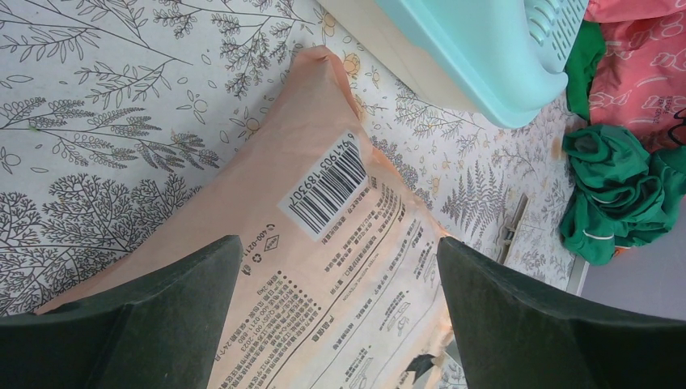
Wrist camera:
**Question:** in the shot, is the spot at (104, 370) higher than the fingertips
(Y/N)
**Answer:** N

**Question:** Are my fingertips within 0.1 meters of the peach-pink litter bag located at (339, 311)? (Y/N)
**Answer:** Y

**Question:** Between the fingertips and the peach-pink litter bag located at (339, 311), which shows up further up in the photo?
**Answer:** the fingertips

